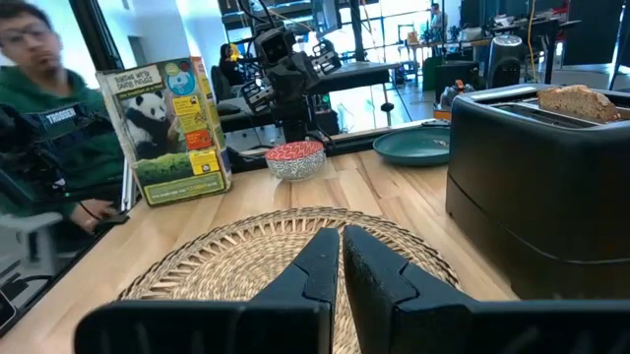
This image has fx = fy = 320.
(1) Select the object that is smaller in real life: the toast slice or the small cereal bowl at 296,157.
Solution: the toast slice
(2) which direction does the toast slice need to be dragged to reach the small cereal bowl at 296,157, right or left?
Solution: left
(3) in terms of distance from the camera, is the toast slice farther or closer than the small cereal bowl at 296,157?
Solution: closer
(4) Against the small cereal bowl at 296,157, is the toast slice down or up in the picture?
Solution: up
